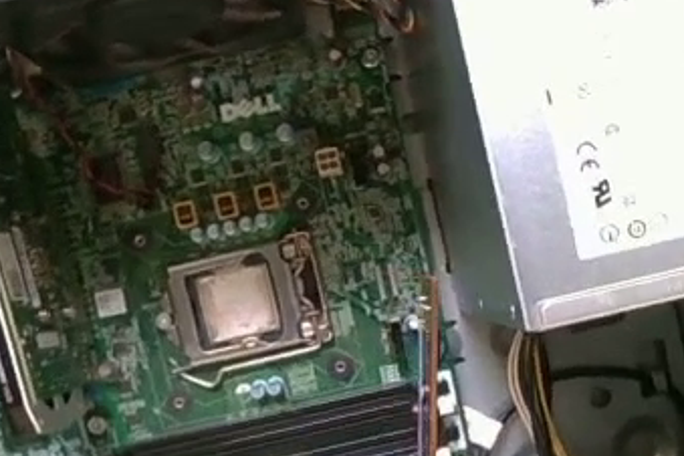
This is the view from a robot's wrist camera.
the processor socket at pixel (x=251, y=303), width
A: 6.6 cm
B: 26.6 cm
C: 13.2 cm
D: 3.3 cm
Answer: A
Depth of the processor socket at pixel (x=251, y=303) from the viewer?
A: 35.5 cm
B: 19.3 cm
Answer: A
